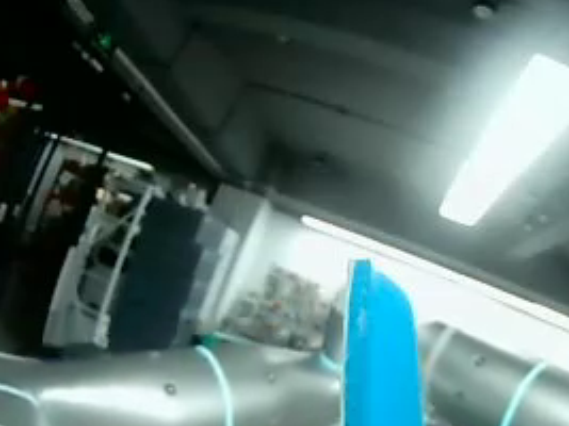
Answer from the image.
Is point (241, 79) less than 2.5 metres away from where the picture was taken? Return a boolean.
False
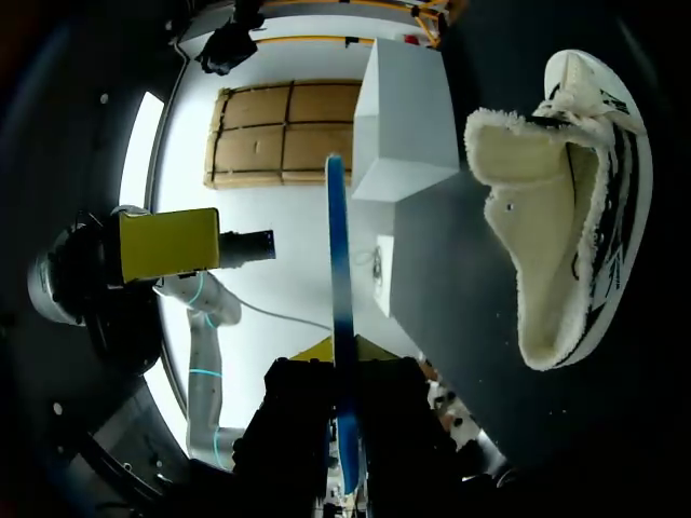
Is point (312, 113) less than 0.56 metres away from where the picture was taken? Return a boolean.
False
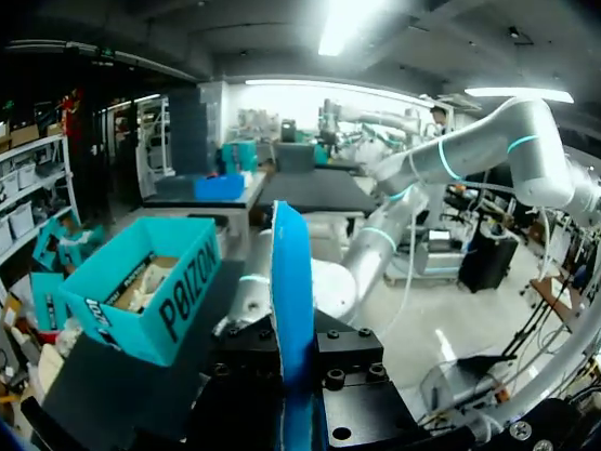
Is the insole at pixel (292, 320) less than 0.04 metres away from where the picture was taken? Return a boolean.
False
